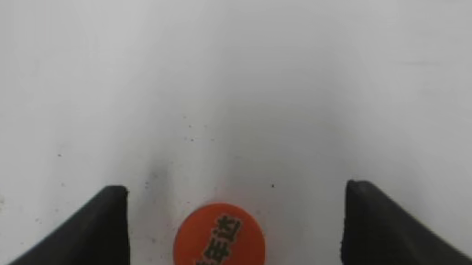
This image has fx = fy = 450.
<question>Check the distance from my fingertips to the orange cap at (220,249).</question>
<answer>~2.1 cm.</answer>
